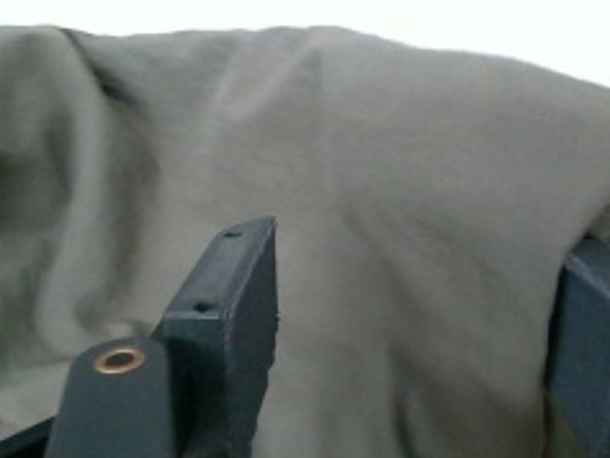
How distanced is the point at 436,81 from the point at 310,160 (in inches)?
1.81

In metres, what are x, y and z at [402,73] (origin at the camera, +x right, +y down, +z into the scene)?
(0.029, -0.046, 0.164)

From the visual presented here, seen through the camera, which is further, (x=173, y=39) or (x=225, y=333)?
(x=173, y=39)

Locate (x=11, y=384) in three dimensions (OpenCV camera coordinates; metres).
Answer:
(-0.081, 0.043, 0.159)

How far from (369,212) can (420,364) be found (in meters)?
0.047

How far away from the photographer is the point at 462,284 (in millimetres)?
129

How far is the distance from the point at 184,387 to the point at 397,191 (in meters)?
0.091

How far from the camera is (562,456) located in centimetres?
10.0

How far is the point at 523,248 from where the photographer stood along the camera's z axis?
4.27 inches

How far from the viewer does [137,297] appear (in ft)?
0.611

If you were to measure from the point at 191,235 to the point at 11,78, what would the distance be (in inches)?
3.23

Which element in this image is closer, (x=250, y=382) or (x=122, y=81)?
(x=250, y=382)

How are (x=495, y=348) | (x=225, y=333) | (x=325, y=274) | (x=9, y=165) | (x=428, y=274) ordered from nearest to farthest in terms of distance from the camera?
(x=225, y=333)
(x=495, y=348)
(x=428, y=274)
(x=325, y=274)
(x=9, y=165)

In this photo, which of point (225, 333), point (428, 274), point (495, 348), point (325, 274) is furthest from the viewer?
point (325, 274)

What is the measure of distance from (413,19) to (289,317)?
152mm

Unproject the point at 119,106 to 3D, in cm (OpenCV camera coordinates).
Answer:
(-6.6, -4.3, 20.5)

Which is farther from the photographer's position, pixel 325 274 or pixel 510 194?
pixel 325 274

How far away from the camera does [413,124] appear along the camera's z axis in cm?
15.5

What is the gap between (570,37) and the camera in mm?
215

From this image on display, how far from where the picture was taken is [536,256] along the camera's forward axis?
0.104 m

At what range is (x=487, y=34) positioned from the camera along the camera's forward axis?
227 mm

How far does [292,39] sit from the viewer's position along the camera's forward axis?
0.188 meters

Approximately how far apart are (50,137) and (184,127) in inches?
1.80
